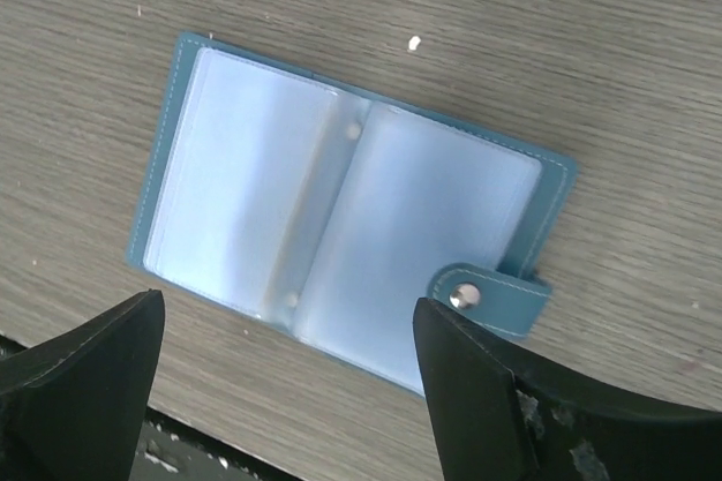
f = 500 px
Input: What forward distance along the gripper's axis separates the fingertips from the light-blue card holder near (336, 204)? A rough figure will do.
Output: Approx. 5 centimeters
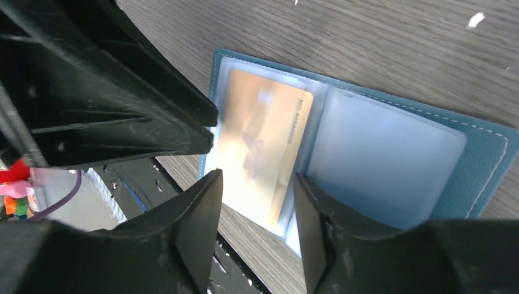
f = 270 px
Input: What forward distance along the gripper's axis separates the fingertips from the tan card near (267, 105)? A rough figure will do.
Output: Approx. 3 centimeters
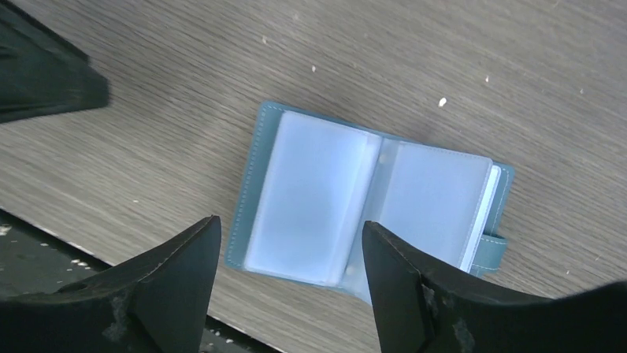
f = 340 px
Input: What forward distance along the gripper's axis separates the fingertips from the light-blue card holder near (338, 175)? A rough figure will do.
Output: Approx. 5 centimeters
